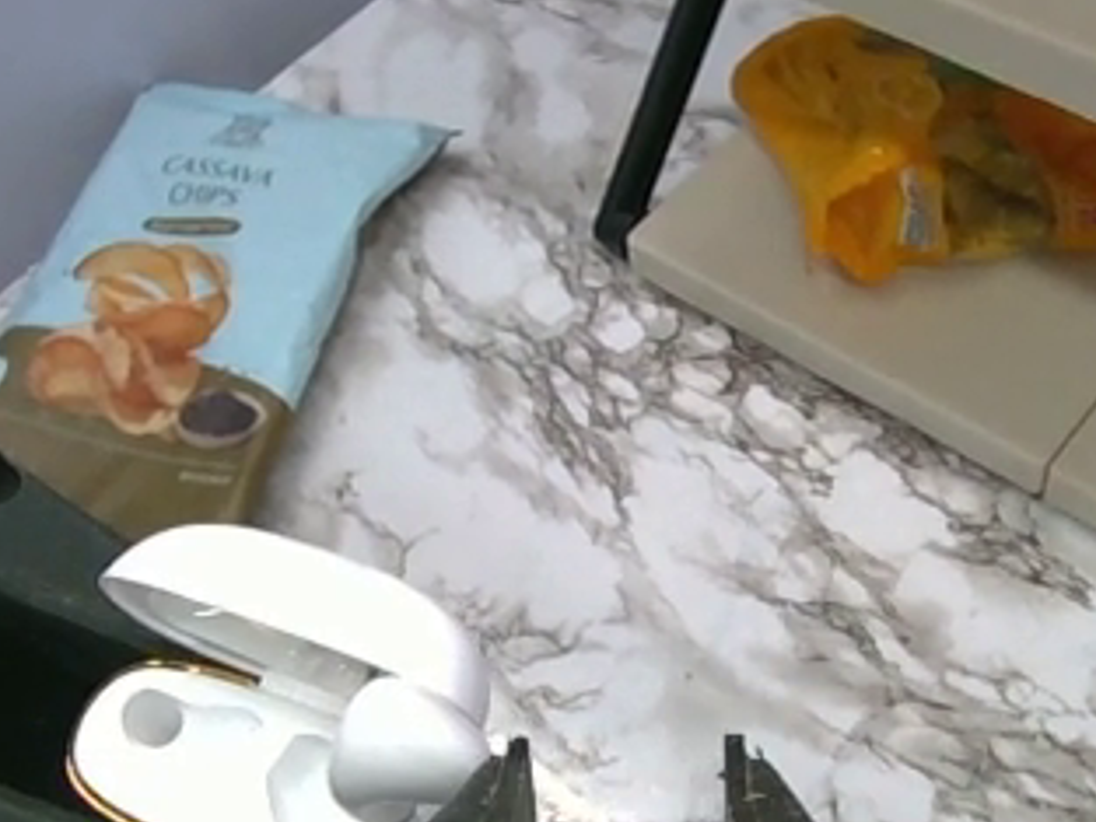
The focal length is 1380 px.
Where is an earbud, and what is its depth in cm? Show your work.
Pixel: (404, 750)
Edge pixels: (346, 811), (444, 701)
Apparent size = sqrt((444 - 346)^2 + (811 - 701)^2) = 147 px
Actual size ≈ 1.8 cm
Distance = focal length * actual size / apparent size = 1380 * 1.8 / 147 = 16.9 cm
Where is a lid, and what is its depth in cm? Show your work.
Pixel: (246, 599)
Edge pixels: (117, 564), (485, 678)
Apparent size = sqrt((485 - 117)^2 + (678 - 564)^2) = 385 px
Actual size ≈ 5.0 cm
Distance = focal length * actual size / apparent size = 1380 * 5.0 / 385 = 17.9 cm
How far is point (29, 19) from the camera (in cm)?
69.7
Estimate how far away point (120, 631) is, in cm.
18.8
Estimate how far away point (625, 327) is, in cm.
66.7
